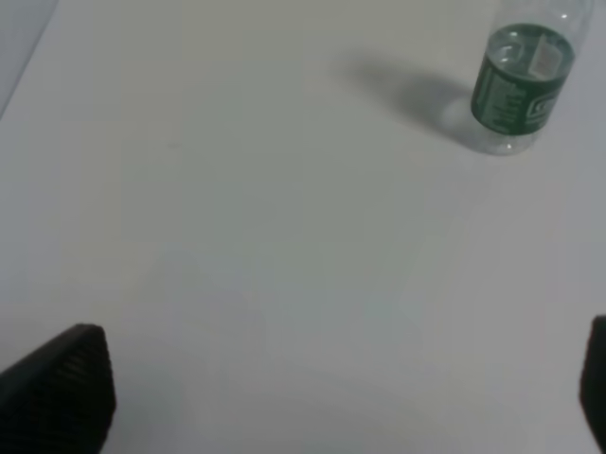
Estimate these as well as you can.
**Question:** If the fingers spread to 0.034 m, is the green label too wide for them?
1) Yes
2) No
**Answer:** 1)

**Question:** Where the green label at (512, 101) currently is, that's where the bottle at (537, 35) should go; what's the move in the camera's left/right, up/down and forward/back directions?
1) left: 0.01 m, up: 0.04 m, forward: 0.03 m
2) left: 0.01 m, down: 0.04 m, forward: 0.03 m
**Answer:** 2)

